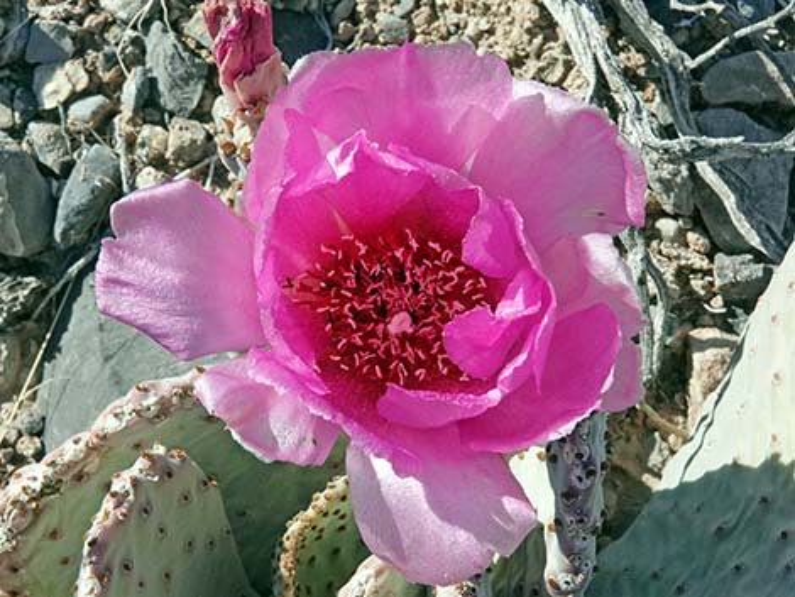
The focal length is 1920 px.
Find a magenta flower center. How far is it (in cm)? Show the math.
Location: (389, 306)
Endpoints: (286, 290), (486, 303)
Size in pixels = √((486 - 286)² + (303 - 290)²) = 200 px
Real size ≈ 2.7 cm
Distance from the camera = focal length · real size / size in pixels = 1920 · 2.7 / 200 = 25.9 cm
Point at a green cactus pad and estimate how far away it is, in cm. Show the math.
Location: (161, 535)
Endpoints: (87, 538), (230, 533)
Size in pixels = √((230 - 87)² + (538 - 533)²) = 143 px
Real size ≈ 2.0 cm
Distance from the camera = focal length · real size / size in pixels = 1920 · 2.0 / 143 = 26.9 cm
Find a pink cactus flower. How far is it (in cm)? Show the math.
Location: (401, 288)
Endpoints: (112, 212), (635, 354)
Size in pixels = √((635 - 112)² + (354 - 212)²) = 542 px
Real size ≈ 6.8 cm
Distance from the camera = focal length · real size / size in pixels = 1920 · 6.8 / 542 = 24.1 cm
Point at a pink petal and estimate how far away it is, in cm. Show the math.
Location: (384, 105)
Endpoints: (259, 136), (509, 78)
Size in pixels = √((509 - 259)² + (136 - 78)²) = 257 px
Real size ≈ 3.2 cm
Distance from the camera = focal length · real size / size in pixels = 1920 · 3.2 / 257 = 23.9 cm
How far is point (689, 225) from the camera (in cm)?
37.7
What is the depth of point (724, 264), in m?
0.372
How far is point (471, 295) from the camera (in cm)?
25.3
